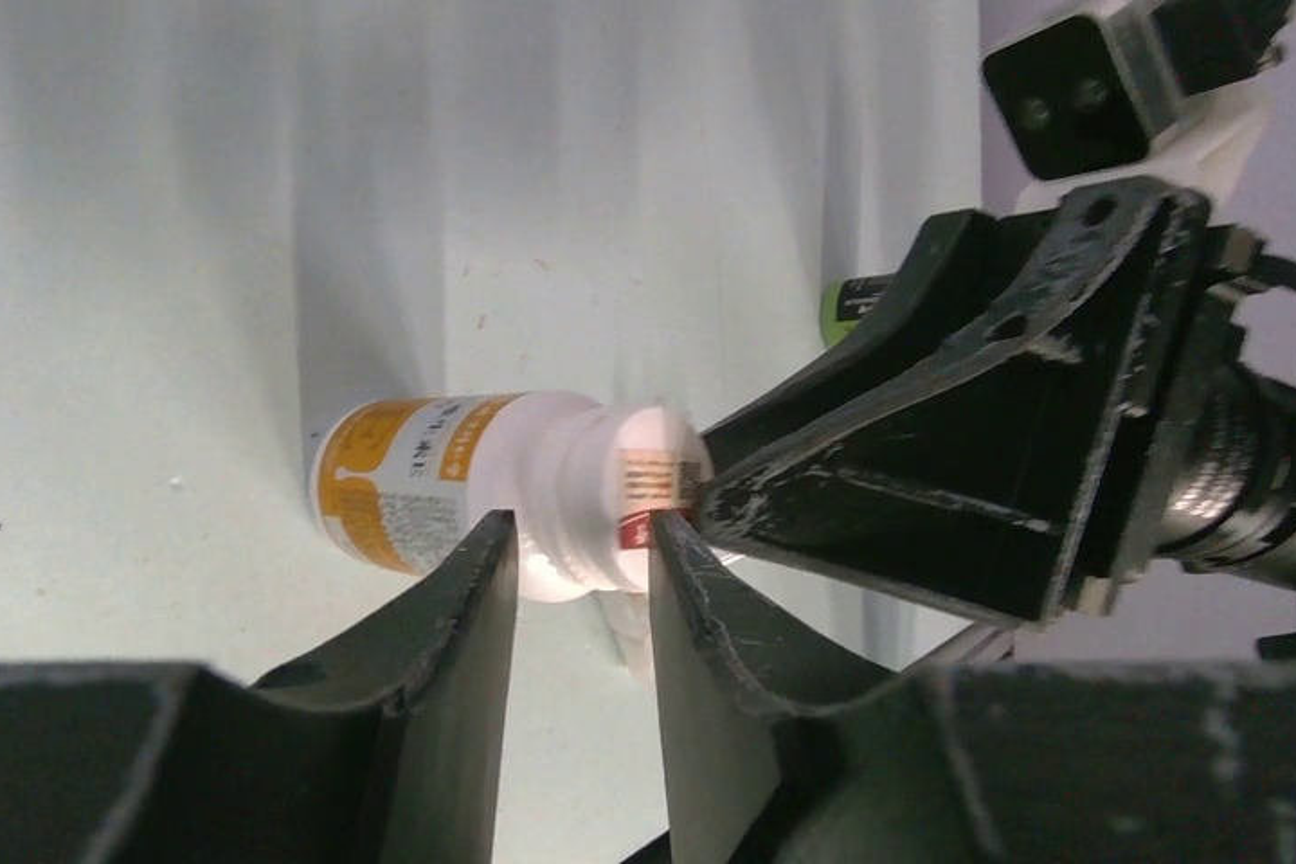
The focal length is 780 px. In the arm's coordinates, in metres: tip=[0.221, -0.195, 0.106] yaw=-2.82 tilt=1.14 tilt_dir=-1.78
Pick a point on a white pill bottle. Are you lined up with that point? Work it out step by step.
White pill bottle: pixel (555, 458)
Spot straight below the gripper: (448, 520)
Offset right in the image ≈ 0.003 m
Offset up in the image ≈ 0.014 m
Image right, in the arm's axes = (cos(yaw), sin(yaw)) = (cos(-2.82), sin(-2.82)) = (-0.949, -0.316)
Image up, in the arm's axes = (-sin(yaw), cos(yaw)) = (0.316, -0.949)
Move = offset right * image right + offset up * image up = 0.003 * (-0.949, -0.316) + 0.014 * (0.316, -0.949) = (0.002, -0.014) m
New position = tip + move = (0.221, -0.195) + (0.002, -0.014) = (0.223, -0.209) m
Length of the move = sqrt(0.002^2 + (-0.014)^2) = 0.014 m
Lined up (within 0.02 m)? 0.014 < 0.02, so yes
